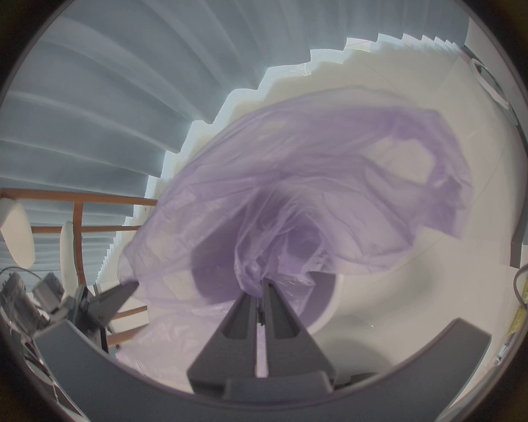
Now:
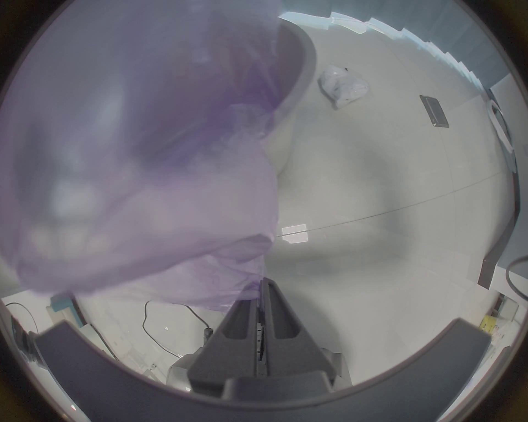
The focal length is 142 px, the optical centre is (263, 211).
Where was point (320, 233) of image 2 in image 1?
[356, 295]
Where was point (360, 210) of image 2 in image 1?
[386, 269]
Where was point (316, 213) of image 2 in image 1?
[350, 282]
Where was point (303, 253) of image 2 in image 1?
[345, 311]
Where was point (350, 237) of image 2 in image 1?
[381, 291]
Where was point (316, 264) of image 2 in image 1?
[357, 317]
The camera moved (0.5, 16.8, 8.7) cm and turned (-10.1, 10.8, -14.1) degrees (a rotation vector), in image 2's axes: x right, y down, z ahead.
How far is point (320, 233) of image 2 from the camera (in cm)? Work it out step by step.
Match in image 1: (356, 295)
Lens distortion: too large to triangulate
Estimated depth ≈ 30.5 cm
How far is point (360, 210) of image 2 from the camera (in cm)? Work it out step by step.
Match in image 1: (386, 269)
Lens distortion: too large to triangulate
Estimated depth ≈ 28.7 cm
